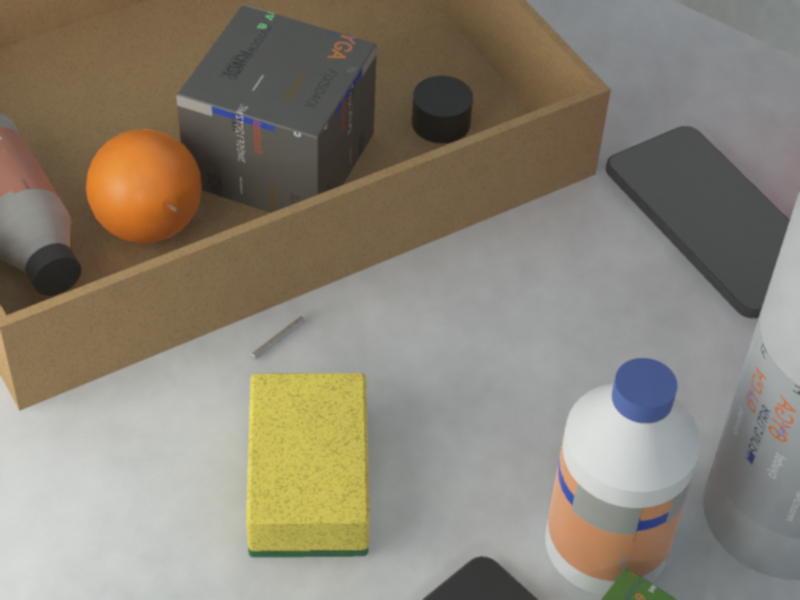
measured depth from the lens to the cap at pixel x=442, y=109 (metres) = 1.069
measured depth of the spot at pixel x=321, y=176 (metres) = 1.003
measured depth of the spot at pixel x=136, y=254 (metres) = 1.011
